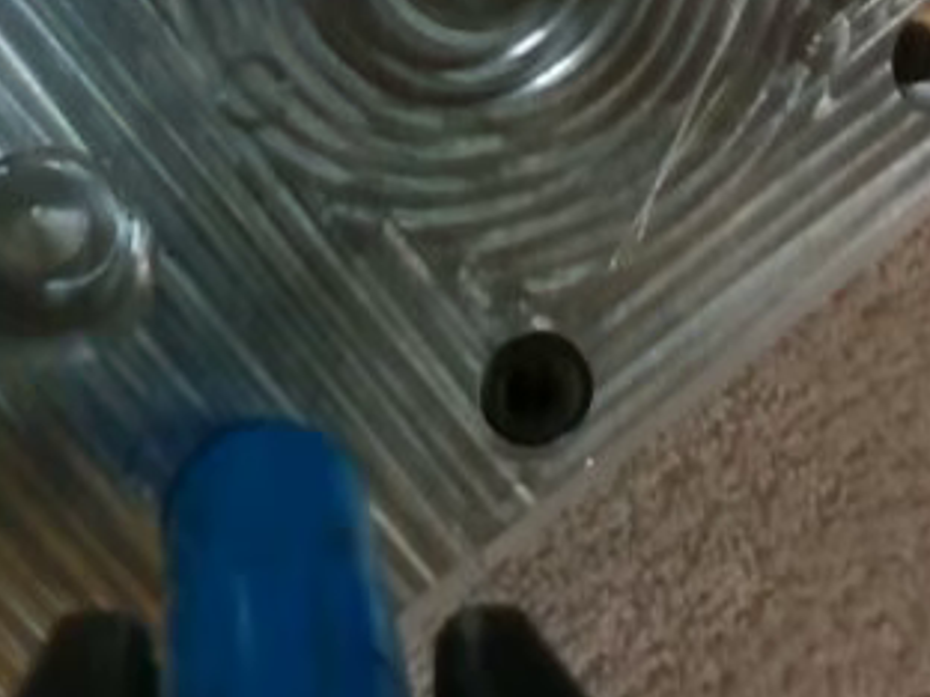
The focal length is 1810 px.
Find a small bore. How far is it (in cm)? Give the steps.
Location: (541, 385)
Endpoints: (536, 332), (536, 445)
Apparent size = 445 - 332 = 113 px
Physical size: about 1.0 cm
Distance from the camera = focal length * physical size / apparent size = 1810 * 1.0 / 113 = 16.0 cm
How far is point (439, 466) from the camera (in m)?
0.162
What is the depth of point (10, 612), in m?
0.157
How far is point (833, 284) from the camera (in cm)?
16.9
